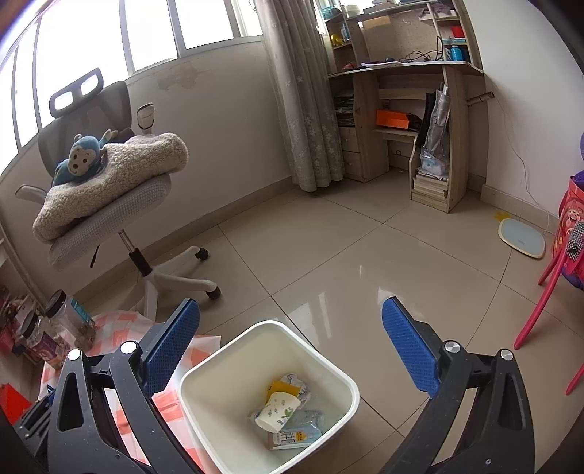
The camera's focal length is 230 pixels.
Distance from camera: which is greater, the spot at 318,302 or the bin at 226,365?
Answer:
spot at 318,302
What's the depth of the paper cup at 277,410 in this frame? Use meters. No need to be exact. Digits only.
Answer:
0.36
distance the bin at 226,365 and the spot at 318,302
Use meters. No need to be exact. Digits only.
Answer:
0.42
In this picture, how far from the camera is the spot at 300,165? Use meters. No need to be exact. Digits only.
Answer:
1.24
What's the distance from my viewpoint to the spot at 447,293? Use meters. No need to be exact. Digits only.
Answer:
0.58
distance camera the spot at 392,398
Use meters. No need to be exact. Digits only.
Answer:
0.39
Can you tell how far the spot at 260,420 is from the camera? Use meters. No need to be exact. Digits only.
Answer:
0.33
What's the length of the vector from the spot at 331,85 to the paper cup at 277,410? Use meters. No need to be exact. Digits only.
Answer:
1.59
